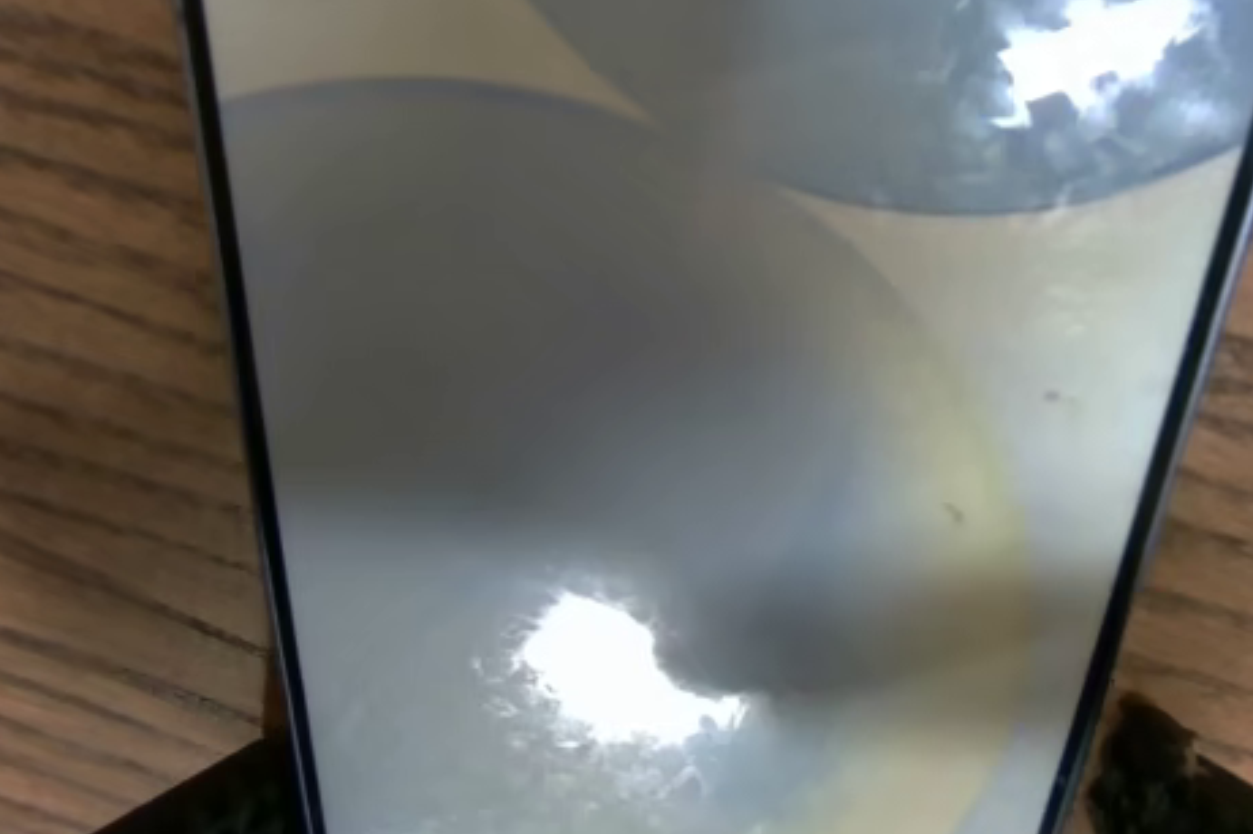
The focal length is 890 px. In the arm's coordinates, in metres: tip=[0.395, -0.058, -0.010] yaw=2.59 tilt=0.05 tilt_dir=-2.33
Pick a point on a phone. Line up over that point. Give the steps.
Phone: at (735, 267)
Where the gripper would land: (670, 786)
Offset right in the image ≈ 0.005 m
Offset up in the image ≈ 0.056 m
Image right, in the arm's axes = (cos(yaw), sin(yaw)) = (cos(2.59), sin(2.59)) = (-0.852, 0.524)
Image up, in the arm's axes = (-sin(yaw), cos(yaw)) = (-0.524, -0.852)
Move = offset right × image right + offset up × image up = 0.005 × (-0.852, 0.524) + 0.056 × (-0.524, -0.852) = (-0.034, -0.045) m
New position = tip + move = (0.395, -0.058) + (-0.034, -0.045) = (0.361, -0.103) m
Distance to move = √((-0.034)² + (-0.045)²) = 0.056 m
Lined up to begin with (within 0.02 m)? 0.056 ≥ 0.02, so no
